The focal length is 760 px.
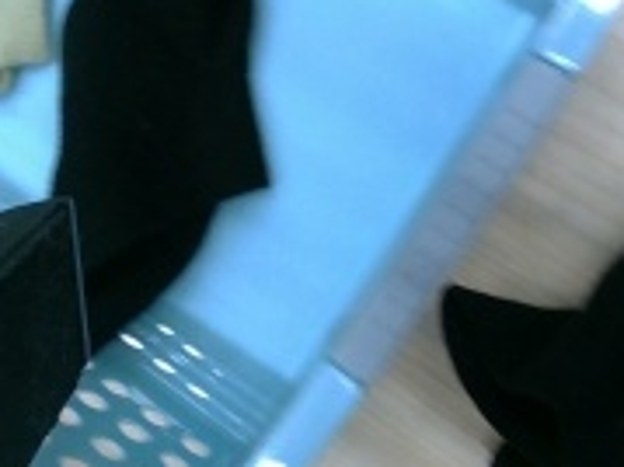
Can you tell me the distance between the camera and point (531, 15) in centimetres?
23.5

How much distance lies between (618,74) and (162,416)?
177mm

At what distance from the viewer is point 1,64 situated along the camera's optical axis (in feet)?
0.84

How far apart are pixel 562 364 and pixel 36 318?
17.6cm

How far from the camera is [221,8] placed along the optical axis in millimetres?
237

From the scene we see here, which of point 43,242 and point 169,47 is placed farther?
point 169,47

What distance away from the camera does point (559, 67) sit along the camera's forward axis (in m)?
0.16

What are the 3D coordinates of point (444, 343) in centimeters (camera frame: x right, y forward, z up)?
(4.2, 24.0, -3.4)

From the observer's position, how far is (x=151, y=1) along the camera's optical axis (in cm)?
23.1

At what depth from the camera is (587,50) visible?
15.6cm

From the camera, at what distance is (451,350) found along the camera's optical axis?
23.7 centimetres

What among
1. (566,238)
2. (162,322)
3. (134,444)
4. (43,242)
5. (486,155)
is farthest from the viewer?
(162,322)

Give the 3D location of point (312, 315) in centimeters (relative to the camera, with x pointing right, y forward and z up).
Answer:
(0.0, 24.6, -2.6)

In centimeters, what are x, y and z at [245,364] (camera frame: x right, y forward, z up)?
(-2.1, 25.0, -4.2)

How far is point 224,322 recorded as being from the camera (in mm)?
252

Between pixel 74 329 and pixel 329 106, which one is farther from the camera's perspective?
pixel 329 106

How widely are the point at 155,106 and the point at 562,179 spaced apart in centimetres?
12.8

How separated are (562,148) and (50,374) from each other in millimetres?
188

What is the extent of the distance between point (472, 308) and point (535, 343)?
21 mm

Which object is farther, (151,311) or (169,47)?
(151,311)

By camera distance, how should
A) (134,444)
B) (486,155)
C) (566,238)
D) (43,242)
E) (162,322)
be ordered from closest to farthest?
(43,242)
(486,155)
(134,444)
(566,238)
(162,322)

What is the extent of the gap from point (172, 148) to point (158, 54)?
1.17 inches

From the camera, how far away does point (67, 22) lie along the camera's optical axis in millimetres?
234
